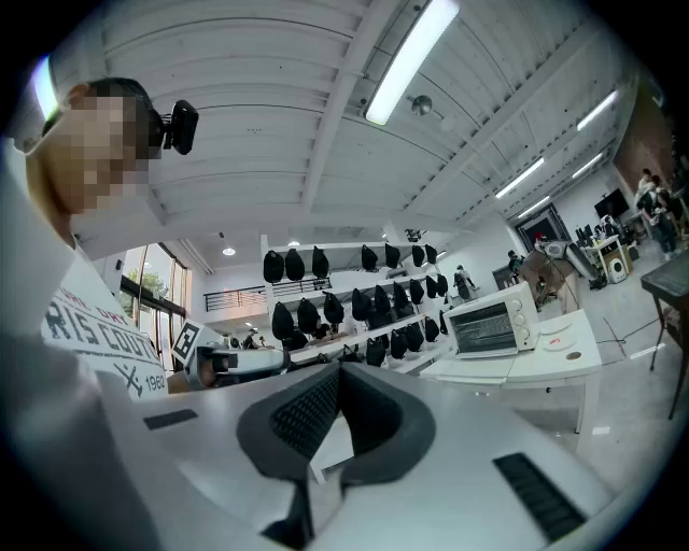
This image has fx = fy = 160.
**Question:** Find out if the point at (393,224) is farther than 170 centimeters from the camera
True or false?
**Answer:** true

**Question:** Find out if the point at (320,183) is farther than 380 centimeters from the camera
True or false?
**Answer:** false

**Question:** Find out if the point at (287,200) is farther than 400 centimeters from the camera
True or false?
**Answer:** false

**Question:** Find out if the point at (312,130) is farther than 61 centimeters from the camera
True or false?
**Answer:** true

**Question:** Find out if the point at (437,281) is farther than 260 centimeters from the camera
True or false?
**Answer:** false

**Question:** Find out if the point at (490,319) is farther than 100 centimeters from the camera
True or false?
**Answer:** false

